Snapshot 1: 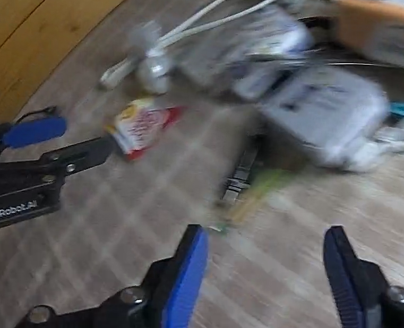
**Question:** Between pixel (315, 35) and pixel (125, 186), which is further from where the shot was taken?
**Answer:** Pixel (125, 186).

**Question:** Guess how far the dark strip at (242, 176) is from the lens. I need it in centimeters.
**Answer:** 23.7cm.

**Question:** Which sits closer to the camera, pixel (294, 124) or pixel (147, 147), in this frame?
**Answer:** Pixel (294, 124).

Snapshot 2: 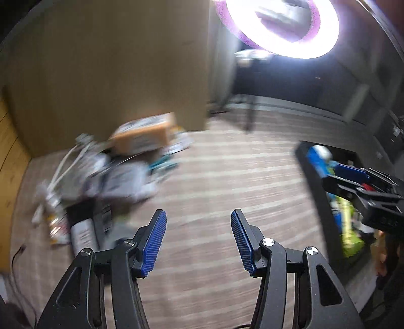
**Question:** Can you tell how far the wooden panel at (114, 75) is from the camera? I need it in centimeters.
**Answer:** 23.6cm.

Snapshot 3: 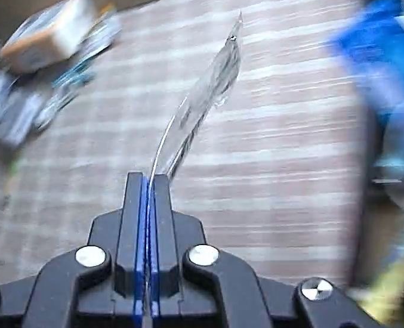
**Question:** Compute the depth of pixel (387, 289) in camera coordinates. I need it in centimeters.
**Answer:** 18.5cm.

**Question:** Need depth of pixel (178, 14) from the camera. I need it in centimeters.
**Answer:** 38.7cm.

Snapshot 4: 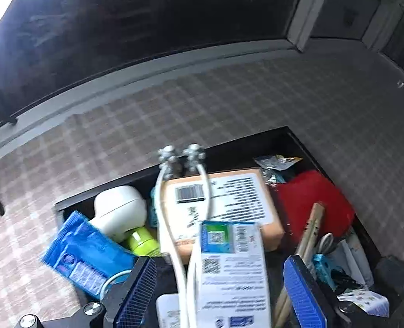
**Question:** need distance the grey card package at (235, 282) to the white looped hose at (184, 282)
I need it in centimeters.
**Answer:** 4.0cm.

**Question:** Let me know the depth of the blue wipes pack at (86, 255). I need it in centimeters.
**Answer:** 21.1cm.

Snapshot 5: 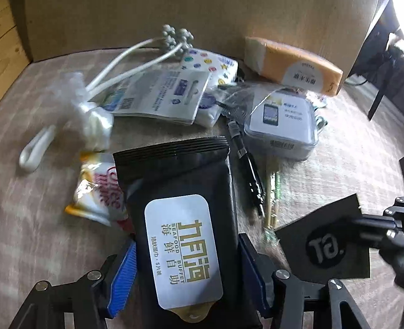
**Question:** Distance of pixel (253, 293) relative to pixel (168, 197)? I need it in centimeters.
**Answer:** 7.4cm.

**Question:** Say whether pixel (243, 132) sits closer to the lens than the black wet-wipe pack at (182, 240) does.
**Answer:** No.

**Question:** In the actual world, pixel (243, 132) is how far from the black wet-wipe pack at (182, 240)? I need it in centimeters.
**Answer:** 10.0cm.

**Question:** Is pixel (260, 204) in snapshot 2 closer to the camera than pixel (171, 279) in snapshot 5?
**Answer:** No.

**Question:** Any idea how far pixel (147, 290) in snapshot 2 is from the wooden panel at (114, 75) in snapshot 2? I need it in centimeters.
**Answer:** 38.4cm.

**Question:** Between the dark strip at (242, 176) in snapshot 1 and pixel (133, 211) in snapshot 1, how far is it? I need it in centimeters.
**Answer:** 9.7cm.

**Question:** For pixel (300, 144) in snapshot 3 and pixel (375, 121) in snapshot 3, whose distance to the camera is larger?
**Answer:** Pixel (300, 144) in snapshot 3.

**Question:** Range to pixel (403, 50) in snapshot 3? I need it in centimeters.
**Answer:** 22.0cm.

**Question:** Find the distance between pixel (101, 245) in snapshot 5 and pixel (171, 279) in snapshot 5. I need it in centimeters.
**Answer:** 6.2cm.

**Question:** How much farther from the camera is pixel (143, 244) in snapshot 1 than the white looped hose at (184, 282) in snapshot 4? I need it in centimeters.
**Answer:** 7.6cm.

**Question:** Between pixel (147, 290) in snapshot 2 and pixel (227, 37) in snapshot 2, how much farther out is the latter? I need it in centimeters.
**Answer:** 10.8cm.

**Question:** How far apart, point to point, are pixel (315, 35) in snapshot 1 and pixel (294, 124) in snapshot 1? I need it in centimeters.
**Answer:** 9.5cm.

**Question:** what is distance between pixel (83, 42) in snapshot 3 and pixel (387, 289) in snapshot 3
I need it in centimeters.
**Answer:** 41.0cm.

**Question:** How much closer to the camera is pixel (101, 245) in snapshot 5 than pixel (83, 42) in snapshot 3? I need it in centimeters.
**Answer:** 29.9cm.

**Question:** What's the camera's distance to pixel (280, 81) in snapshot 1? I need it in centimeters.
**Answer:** 23.8cm.

